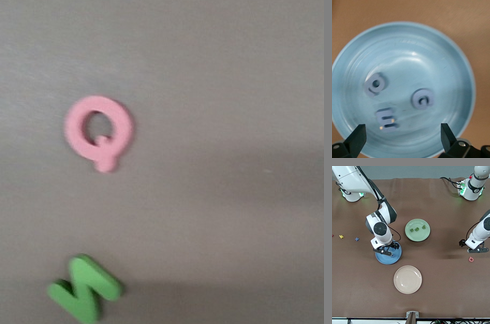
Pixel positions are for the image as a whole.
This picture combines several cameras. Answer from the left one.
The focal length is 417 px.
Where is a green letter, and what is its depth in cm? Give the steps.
Pixel: (86, 289)
Endpoints: (68, 311), (103, 268)
Span in the image = √((103 − 68)² + (311 − 268)²) = 55 px
Physical span ≈ 3.2 cm
Depth = focal length × physical span / span in the image = 417 × 3.2 / 55 = 24.3 cm
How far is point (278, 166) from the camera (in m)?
0.221
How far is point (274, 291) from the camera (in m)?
0.233
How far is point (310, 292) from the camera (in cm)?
23.2
